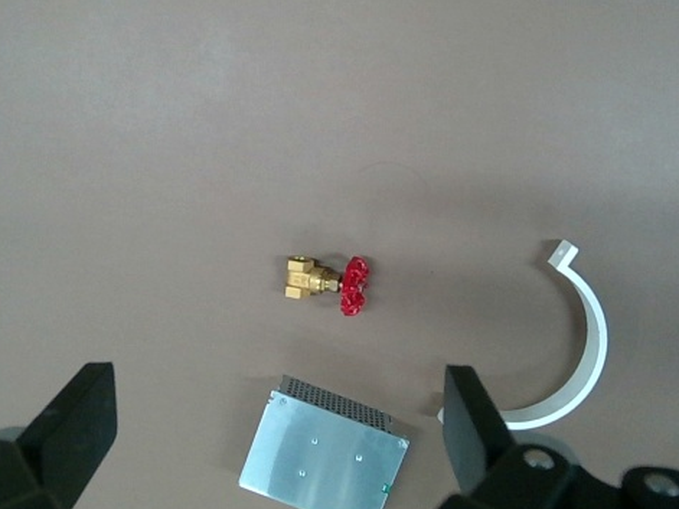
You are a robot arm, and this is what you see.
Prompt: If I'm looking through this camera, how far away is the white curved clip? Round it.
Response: It's 49 cm away.

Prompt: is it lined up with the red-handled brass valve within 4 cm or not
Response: No

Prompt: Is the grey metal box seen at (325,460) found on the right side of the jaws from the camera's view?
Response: Yes

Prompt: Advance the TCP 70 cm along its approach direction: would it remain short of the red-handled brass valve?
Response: No

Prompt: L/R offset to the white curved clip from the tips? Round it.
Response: From here, 26 cm right.

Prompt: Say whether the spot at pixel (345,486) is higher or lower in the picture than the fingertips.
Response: The spot at pixel (345,486) is lower in the picture.

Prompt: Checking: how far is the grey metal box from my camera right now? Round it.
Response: Somewhere near 50 cm.

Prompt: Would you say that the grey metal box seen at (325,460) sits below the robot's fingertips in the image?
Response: Yes.

